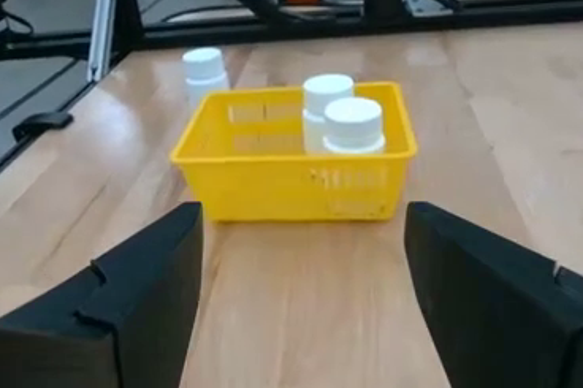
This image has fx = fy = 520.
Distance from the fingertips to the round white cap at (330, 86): 261 mm.
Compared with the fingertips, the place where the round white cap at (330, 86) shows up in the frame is higher.
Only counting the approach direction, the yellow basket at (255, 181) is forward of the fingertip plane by 204 mm.
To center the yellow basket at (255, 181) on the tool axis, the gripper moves 9 mm to the left and 89 mm down.
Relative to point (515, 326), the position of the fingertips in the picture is higher.
